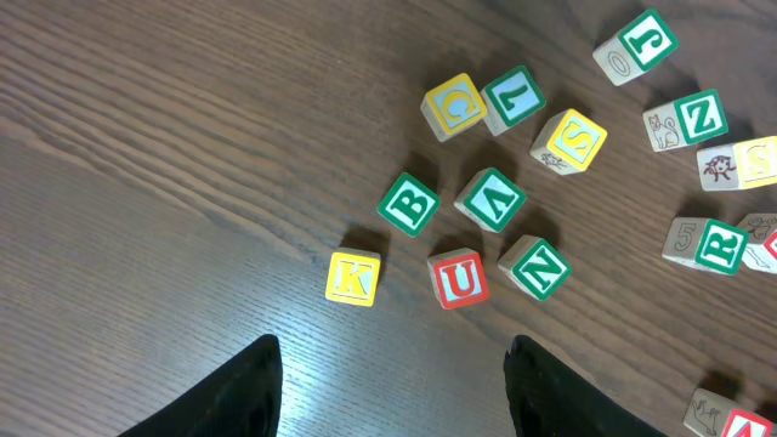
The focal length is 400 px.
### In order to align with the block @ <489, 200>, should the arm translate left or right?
Right.

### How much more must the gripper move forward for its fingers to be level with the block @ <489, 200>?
~153 mm.

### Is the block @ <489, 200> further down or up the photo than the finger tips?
Up.

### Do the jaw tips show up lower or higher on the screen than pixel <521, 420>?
Higher.

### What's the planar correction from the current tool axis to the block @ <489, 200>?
Right 61 mm and down 25 mm.

